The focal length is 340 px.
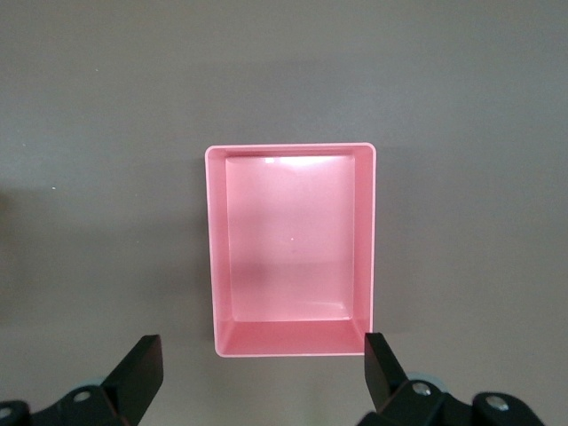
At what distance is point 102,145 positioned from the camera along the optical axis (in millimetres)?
583

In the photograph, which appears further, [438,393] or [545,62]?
[545,62]

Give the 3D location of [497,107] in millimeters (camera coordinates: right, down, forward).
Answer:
(350, -177, 565)

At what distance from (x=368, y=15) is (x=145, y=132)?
1.356 feet

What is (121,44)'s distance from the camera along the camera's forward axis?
1.834 ft

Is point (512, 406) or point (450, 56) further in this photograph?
point (450, 56)

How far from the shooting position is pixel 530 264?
602 mm

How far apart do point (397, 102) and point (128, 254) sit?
20.96 inches

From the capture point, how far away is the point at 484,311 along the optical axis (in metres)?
0.615

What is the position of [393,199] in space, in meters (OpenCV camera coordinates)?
(0.184, -0.026, 0.589)

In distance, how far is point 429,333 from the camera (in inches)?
24.51

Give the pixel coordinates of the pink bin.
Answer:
(293,150)

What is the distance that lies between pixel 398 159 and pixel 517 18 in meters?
0.287

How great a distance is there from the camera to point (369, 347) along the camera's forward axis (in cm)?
14.1

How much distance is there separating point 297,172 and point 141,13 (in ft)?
1.186

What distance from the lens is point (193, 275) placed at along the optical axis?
613 mm

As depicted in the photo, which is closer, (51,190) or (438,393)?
(438,393)

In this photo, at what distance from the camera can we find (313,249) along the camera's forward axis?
60.3 centimetres
